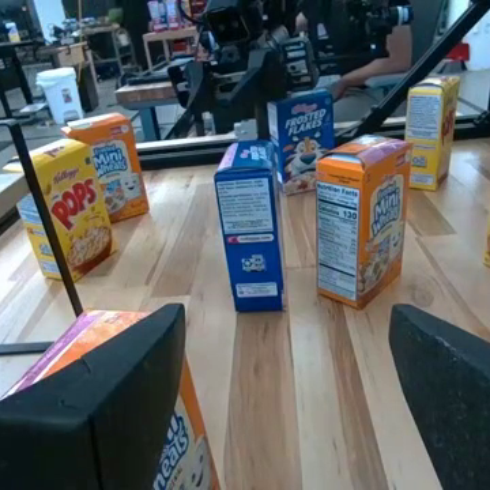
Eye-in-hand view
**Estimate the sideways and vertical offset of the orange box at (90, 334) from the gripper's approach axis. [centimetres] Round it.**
left: 7 centimetres / down: 3 centimetres

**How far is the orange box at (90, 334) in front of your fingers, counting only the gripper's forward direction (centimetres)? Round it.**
around 5 centimetres

